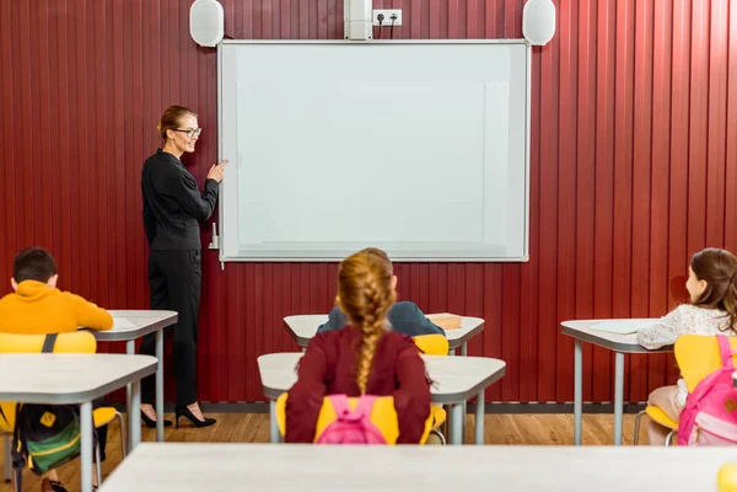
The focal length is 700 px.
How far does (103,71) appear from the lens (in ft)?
13.9

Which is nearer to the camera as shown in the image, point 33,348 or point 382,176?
point 33,348

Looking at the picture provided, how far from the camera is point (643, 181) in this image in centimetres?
428

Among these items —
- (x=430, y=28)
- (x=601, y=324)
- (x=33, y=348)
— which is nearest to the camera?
(x=33, y=348)

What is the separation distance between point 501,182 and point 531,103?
0.50 meters

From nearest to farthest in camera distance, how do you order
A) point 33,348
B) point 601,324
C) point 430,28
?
1. point 33,348
2. point 601,324
3. point 430,28

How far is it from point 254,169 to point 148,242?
2.63 ft

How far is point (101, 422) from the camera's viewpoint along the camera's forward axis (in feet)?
8.57

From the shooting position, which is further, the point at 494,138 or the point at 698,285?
the point at 494,138

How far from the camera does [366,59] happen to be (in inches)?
166

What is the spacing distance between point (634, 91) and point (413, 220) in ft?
5.06

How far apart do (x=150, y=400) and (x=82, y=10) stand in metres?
2.36

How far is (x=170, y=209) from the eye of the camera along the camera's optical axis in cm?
395

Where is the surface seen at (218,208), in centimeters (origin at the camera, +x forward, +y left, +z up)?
(429, 92, 23)

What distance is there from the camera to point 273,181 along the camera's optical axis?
4270 mm

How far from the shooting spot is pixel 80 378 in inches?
83.7

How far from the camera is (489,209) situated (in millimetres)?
4273

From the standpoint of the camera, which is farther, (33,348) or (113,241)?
(113,241)

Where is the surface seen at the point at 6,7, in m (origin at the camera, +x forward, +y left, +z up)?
(4.25, 2.19, 1.44)

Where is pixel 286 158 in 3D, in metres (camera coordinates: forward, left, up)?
(4.26, 0.50, 0.53)

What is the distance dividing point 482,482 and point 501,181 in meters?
3.17

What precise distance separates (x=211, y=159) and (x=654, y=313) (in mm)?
2882

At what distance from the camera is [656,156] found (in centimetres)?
427
